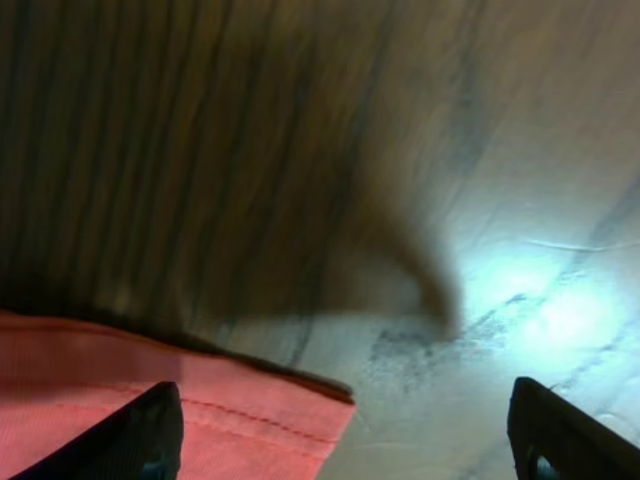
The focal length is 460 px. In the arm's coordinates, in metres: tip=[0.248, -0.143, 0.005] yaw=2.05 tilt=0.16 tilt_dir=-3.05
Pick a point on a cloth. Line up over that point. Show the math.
Cloth: pixel (14, 379)
Going straight down, the gripper lands at: (337, 369)
Gap right in the picture ~ -0.076 m
Gap up in the picture ~ 0.001 m
Picture right, in the arm's axes = (cos(yaw), sin(yaw)) = (cos(2.05), sin(2.05)) = (-0.461, 0.887)
Picture up, in the arm's axes = (-sin(yaw), cos(yaw)) = (-0.887, -0.461)
Move = gap right * picture right + gap up * picture up = -0.076 * (-0.461, 0.887) + 0.001 * (-0.887, -0.461) = (0.034, -0.068) m
Target = tip + move = (0.248, -0.143) + (0.034, -0.068) = (0.282, -0.211) m
Length of the move = sqrt(0.034**2 + (-0.068)**2) = 0.076 m
Lined up before the move (within 0.02 m)? 0.076 >= 0.02, so no
